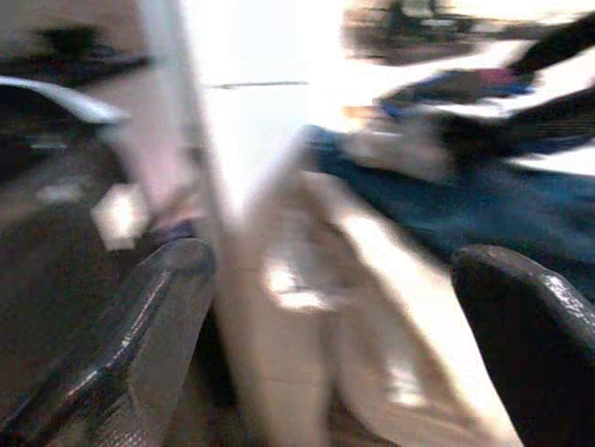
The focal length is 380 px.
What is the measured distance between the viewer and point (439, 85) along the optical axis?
13.36 inches

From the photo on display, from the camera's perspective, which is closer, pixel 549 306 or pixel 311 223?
pixel 549 306

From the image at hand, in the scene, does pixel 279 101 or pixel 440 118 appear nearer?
pixel 440 118

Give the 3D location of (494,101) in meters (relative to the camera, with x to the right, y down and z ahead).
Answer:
(0.181, -0.113, 0.348)

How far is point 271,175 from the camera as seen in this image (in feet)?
1.521

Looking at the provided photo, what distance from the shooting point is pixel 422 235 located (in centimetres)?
28.3

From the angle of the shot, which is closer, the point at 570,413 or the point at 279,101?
the point at 570,413

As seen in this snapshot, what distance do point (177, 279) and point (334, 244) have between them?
0.260m

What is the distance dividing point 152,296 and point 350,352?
0.981 feet

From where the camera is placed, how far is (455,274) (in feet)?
0.329

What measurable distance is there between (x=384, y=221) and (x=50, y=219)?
265mm

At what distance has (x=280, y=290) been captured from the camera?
0.359 meters

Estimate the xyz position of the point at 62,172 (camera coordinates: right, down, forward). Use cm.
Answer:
(-19.7, -4.3, 31.4)

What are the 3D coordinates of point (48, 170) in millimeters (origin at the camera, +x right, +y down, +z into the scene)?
(-200, -43, 301)

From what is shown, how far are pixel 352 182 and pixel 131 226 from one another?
24.4 cm

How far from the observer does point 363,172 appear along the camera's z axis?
329 millimetres

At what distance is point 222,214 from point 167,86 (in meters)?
0.169

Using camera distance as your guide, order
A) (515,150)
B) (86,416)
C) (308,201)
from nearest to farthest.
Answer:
(86,416) → (515,150) → (308,201)

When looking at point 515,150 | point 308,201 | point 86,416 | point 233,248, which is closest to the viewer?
point 86,416

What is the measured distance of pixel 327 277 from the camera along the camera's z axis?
34.1 cm

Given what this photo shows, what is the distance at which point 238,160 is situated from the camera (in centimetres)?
45.8

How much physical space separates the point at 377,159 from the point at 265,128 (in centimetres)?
16.7

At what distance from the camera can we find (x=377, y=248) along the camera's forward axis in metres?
0.301
